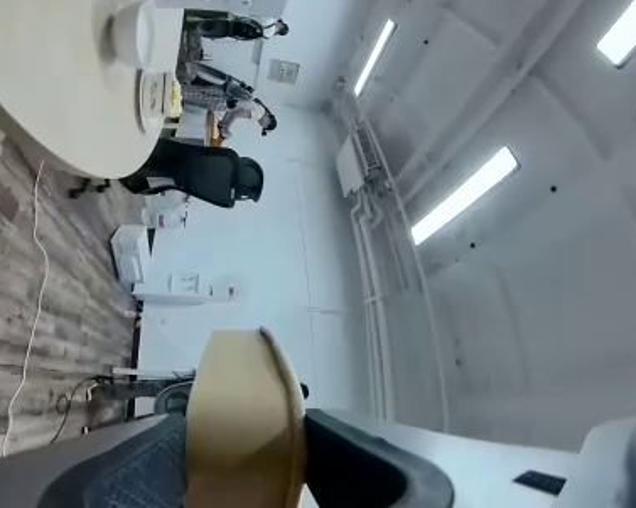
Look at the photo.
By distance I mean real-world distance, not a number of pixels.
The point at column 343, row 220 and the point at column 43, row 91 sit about 3.964 meters from each other.
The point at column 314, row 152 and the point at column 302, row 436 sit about 4.754 meters from each other.
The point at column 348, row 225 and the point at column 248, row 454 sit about 4.007 meters from each other.
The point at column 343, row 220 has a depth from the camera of 4.021 meters.
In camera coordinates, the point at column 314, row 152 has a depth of 4.467 meters.
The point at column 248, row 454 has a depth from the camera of 0.075 meters.
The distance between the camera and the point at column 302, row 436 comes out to 0.082 meters.
